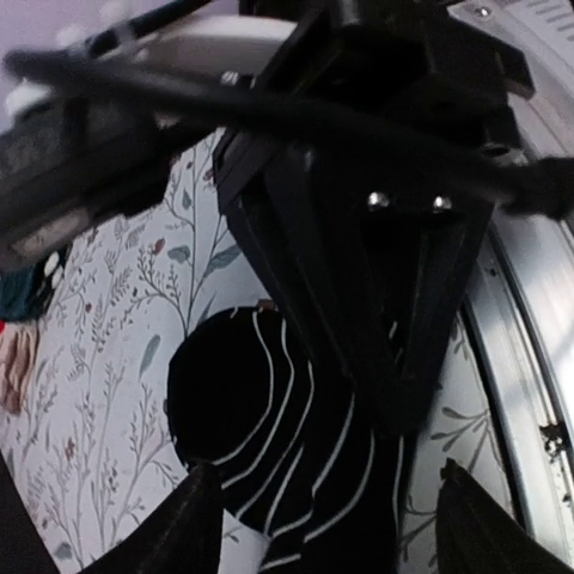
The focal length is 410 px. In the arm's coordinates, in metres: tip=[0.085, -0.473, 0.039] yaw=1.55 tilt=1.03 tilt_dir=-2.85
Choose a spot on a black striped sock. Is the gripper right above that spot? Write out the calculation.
Black striped sock: pixel (248, 413)
Where the gripper would land: (348, 488)
Error right in the picture ≈ -0.049 m
Error up in the picture ≈ 0.028 m
Picture right, in the arm's axes = (cos(yaw), sin(yaw)) = (cos(1.55), sin(1.55)) = (0.021, 1.000)
Picture up, in the arm's axes = (-sin(yaw), cos(yaw)) = (-1.000, 0.021)
Move = error right · picture right + error up · picture up = -0.049 · (0.021, 1.000) + 0.028 · (-1.000, 0.021) = (-0.029, -0.048) m
Goal = tip + move = (0.085, -0.473) + (-0.029, -0.048) = (0.056, -0.521) m
Length of the move = √((-0.029)² + (-0.048)²) = 0.056 m
Lined up (within 0.02 m)? 0.056 ≥ 0.02, so no
